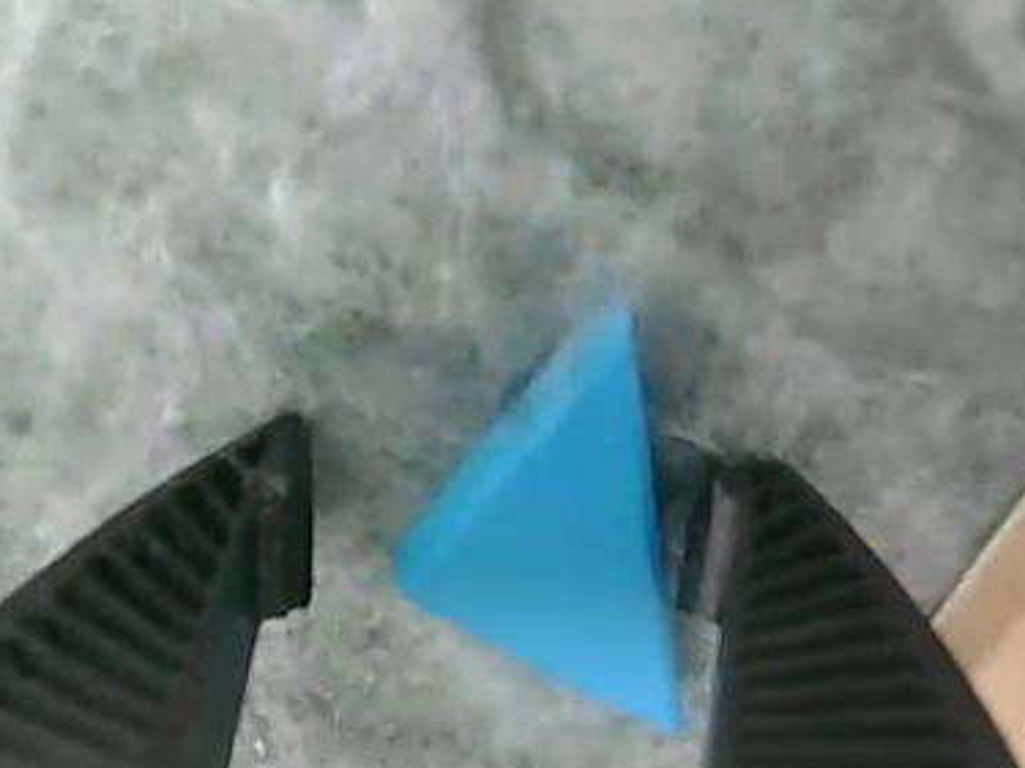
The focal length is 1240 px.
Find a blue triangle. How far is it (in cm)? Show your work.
Position in the image: (564, 493)
Edges: (396, 555), (662, 517)
Apparent span = √((662 − 396)² + (555 − 517)²) = 269 px
True span ≈ 2.6 cm
Distance from the camera = focal length × true span / apparent span = 1240 × 2.6 / 269 = 12.0 cm
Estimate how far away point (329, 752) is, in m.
0.14
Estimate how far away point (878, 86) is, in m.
0.11
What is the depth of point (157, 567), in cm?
10.1
